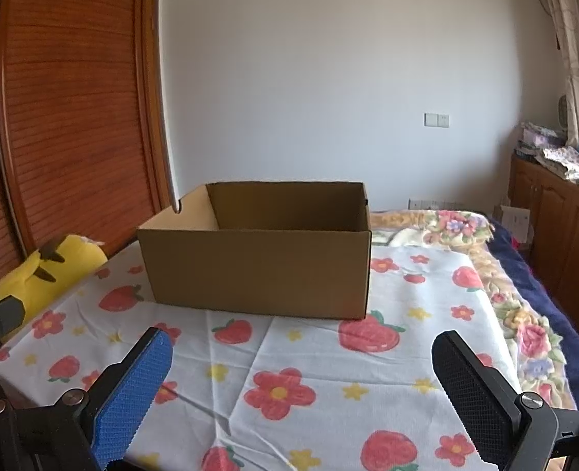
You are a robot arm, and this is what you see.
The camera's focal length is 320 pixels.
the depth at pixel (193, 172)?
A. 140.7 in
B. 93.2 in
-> B
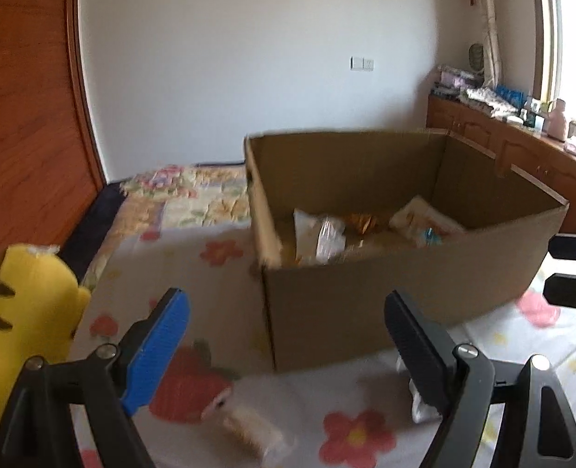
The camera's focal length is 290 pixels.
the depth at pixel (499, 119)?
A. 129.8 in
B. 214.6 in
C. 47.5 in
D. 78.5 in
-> C
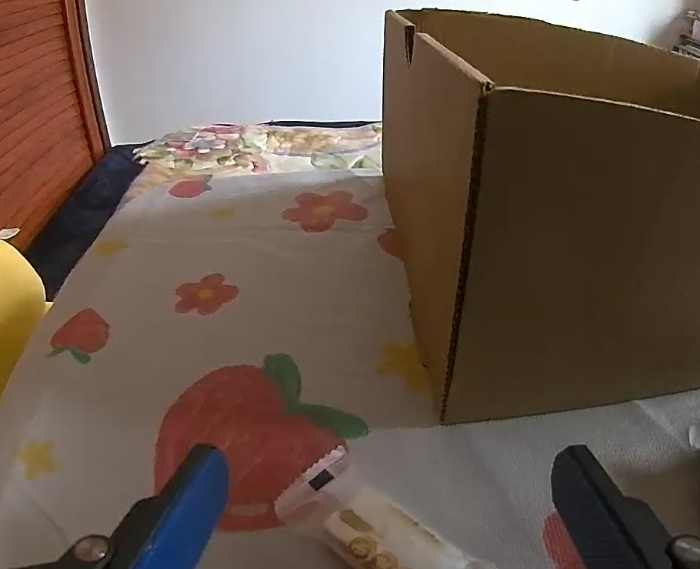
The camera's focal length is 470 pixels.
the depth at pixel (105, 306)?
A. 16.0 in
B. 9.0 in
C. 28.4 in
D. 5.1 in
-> B
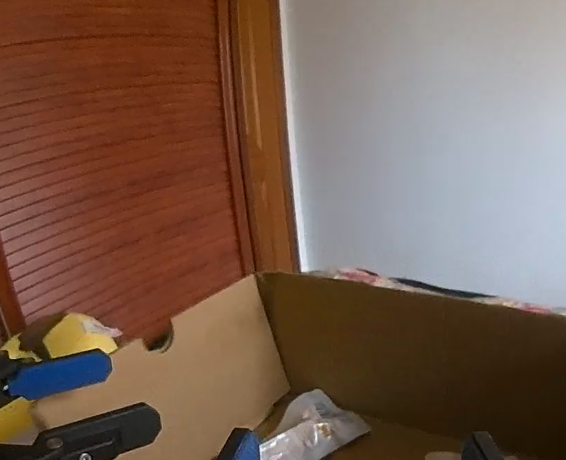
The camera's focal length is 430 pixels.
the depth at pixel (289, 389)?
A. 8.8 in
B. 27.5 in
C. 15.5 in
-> C
